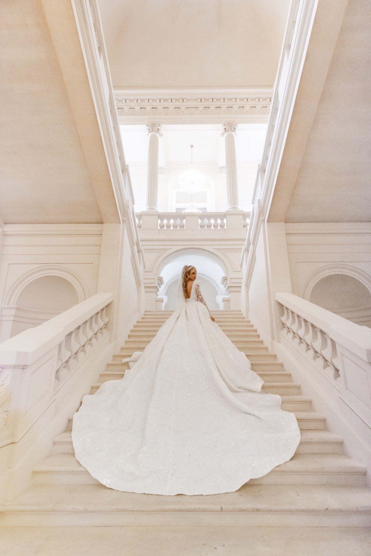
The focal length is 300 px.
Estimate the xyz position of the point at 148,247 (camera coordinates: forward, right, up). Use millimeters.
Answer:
(9031, -1091, 916)

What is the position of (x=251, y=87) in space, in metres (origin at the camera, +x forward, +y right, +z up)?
(10.92, 2.38, 6.87)

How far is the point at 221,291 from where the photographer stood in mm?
10781

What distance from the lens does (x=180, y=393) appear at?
2.56 m

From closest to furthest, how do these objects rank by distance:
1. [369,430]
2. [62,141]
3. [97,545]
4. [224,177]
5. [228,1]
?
[97,545]
[369,430]
[62,141]
[228,1]
[224,177]

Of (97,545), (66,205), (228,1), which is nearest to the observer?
(97,545)

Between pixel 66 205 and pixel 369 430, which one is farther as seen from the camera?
pixel 66 205

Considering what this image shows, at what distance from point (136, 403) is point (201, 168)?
13.1 m

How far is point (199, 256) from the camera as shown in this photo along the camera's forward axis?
941 centimetres

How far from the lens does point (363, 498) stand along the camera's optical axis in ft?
5.66

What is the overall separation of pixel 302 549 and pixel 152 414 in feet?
4.04

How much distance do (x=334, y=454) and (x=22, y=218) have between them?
5.00 metres

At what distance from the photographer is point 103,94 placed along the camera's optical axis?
363 centimetres

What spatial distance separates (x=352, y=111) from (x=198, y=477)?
3.86 meters

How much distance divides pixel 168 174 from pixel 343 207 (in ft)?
35.8

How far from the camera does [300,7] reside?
125 inches

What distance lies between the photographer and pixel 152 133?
11.2 m

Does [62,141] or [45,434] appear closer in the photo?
[45,434]

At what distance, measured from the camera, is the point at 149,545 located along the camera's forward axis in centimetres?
142

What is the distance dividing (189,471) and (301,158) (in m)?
3.61

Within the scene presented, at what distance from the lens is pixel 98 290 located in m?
4.31

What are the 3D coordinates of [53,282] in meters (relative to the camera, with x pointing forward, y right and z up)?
(5.08, -2.20, -0.07)

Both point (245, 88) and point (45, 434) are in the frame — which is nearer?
point (45, 434)
